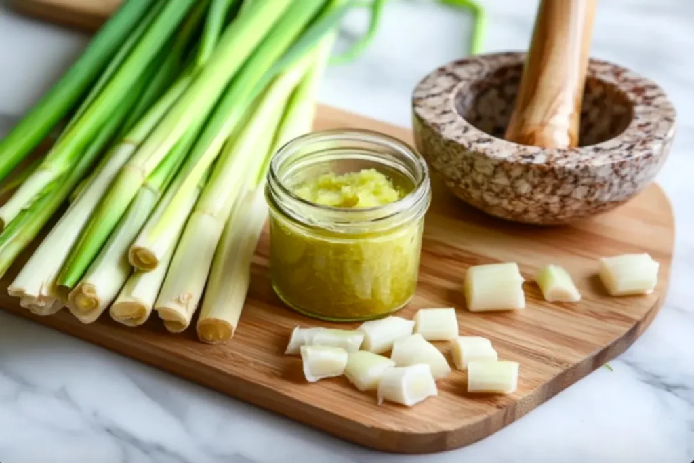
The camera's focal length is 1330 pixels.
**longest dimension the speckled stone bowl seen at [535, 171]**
Estimated 11.8 centimetres.

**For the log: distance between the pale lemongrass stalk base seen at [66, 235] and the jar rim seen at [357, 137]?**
My estimate is 14.0 centimetres.

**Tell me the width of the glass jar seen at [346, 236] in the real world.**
6.6 centimetres

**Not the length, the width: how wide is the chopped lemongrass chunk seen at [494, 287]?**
Around 2.5 centimetres across.

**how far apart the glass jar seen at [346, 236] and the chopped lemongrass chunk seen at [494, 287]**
Close to 7.4 centimetres.

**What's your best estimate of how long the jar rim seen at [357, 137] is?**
It comes to about 7.0 centimetres.

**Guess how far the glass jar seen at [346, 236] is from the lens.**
Maybe 56.4 centimetres.

